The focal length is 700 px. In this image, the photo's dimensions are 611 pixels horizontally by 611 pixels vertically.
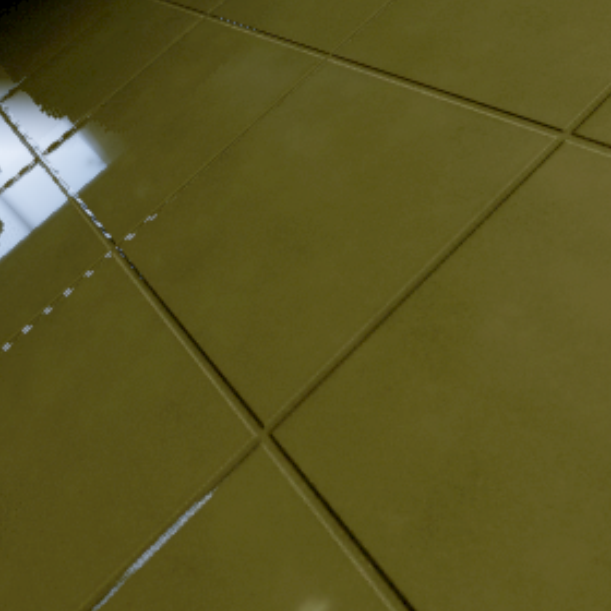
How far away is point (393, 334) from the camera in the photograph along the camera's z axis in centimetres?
79

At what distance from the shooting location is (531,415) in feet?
2.20

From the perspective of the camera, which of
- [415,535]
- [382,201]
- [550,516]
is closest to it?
[550,516]

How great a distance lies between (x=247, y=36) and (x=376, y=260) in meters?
0.75

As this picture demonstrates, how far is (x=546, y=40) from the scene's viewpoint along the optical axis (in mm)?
954

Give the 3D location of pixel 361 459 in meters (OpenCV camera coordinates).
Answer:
(0.05, 0.15, 0.72)

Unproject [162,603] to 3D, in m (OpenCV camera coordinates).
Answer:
(-0.14, 0.29, 0.73)

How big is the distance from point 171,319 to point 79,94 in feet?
2.94

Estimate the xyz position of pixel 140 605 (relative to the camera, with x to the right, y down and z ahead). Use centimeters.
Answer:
(-17, 29, 74)

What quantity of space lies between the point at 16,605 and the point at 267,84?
0.88 metres

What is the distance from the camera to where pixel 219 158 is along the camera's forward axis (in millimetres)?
1157

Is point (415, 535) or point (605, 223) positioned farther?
point (605, 223)

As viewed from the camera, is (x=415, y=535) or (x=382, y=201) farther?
(x=382, y=201)

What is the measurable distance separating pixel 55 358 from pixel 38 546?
283 millimetres

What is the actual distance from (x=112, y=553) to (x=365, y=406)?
32 cm

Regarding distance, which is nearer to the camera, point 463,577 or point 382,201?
point 463,577

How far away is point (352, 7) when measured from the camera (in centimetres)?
125

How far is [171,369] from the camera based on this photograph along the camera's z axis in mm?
916

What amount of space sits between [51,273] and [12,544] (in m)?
0.47

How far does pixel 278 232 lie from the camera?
0.98 metres

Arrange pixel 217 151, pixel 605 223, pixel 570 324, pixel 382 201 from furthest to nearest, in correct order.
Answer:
1. pixel 217 151
2. pixel 382 201
3. pixel 605 223
4. pixel 570 324

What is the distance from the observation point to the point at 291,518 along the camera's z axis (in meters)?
0.72

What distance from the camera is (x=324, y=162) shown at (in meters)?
1.02
